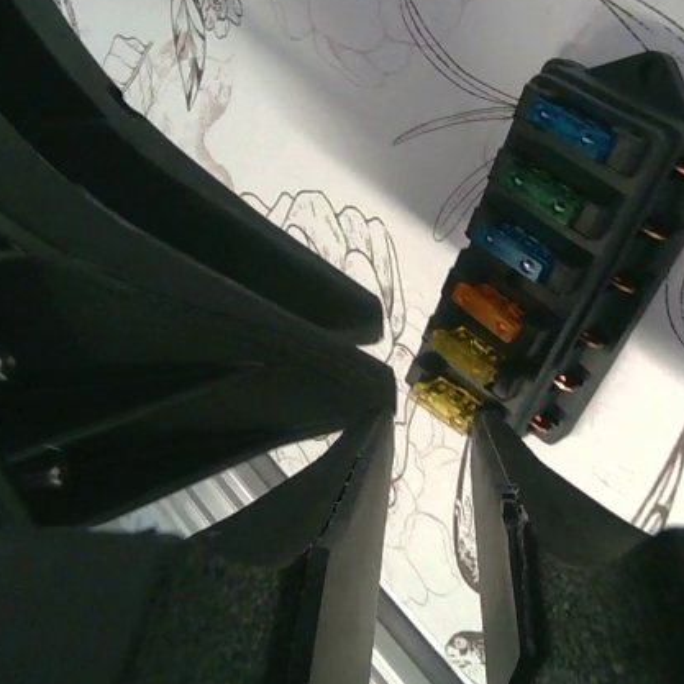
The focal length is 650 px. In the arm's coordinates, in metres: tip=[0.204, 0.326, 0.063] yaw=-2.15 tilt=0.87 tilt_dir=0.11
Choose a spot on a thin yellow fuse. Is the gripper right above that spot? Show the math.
Thin yellow fuse: at (461, 350)
Going straight down, the gripper lands at: (474, 397)
Offset right in the image ≈ -0.002 m
Offset up in the image ≈ 0.013 m
Image right, in the arm's axes = (cos(yaw), sin(yaw)) = (cos(-2.15), sin(-2.15)) = (-0.547, -0.837)
Image up, in the arm's axes = (-sin(yaw), cos(yaw)) = (0.837, -0.547)
Move = offset right · image right + offset up · image up = -0.002 · (-0.547, -0.837) + 0.013 · (0.837, -0.547) = (0.012, -0.005) m
Target = tip + move = (0.204, 0.326) + (0.012, -0.005) = (0.216, 0.321) m
Length of the move = √(0.012² + (-0.005)²) = 0.013 m
Lined up (within 0.02 m)? 0.013 < 0.02, so yes
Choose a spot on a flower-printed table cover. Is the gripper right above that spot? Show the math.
Flower-printed table cover: at (342, 81)
Going straight down, the gripper lands at: (474, 397)
Offset right in the image ≈ -0.076 m
Offset up in the image ≈ 0.087 m
Image right, in the arm's axes = (cos(yaw), sin(yaw)) = (cos(-2.15), sin(-2.15)) = (-0.547, -0.837)
Image up, in the arm's axes = (-sin(yaw), cos(yaw)) = (0.837, -0.547)
Move = offset right · image right + offset up · image up = -0.076 · (-0.547, -0.837) + 0.087 · (0.837, -0.547) = (0.114, 0.016) m
Target = tip + move = (0.204, 0.326) + (0.114, 0.016) = (0.318, 0.342) m
Length of the move = √(0.114² + 0.016²) = 0.115 m
Lined up (within 0.02 m)? 0.115 ≥ 0.02, so no
